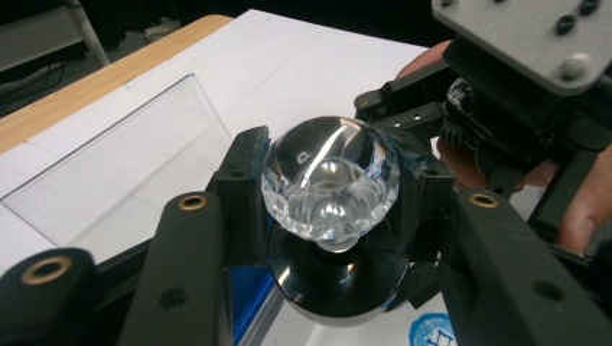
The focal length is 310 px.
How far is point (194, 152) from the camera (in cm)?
25.2
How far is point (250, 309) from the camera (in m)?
0.190
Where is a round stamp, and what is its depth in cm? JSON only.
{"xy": [436, 332], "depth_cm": 19.6}
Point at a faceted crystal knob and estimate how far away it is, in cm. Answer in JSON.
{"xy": [329, 176], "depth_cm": 8.6}
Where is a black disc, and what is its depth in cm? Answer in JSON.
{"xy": [338, 284], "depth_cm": 9.6}
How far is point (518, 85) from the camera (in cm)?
11.7
